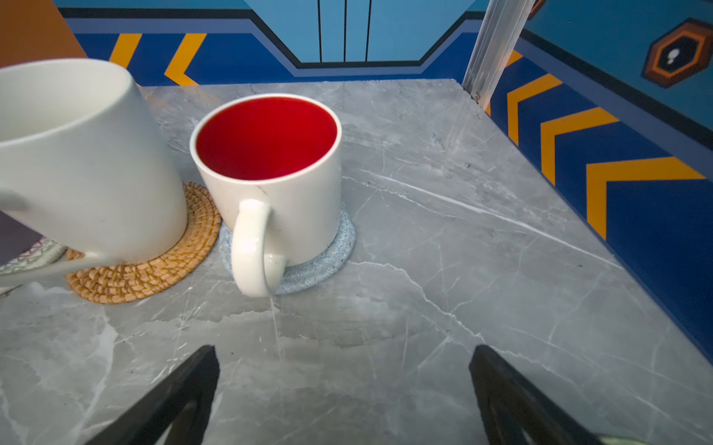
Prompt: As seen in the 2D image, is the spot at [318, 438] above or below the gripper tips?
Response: below

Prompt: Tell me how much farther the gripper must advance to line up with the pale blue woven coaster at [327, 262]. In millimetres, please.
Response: approximately 89 mm

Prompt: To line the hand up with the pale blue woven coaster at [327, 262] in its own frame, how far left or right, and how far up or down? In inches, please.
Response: left: 0.5 in; down: 1.0 in

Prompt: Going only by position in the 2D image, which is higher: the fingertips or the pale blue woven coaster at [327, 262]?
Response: the pale blue woven coaster at [327, 262]

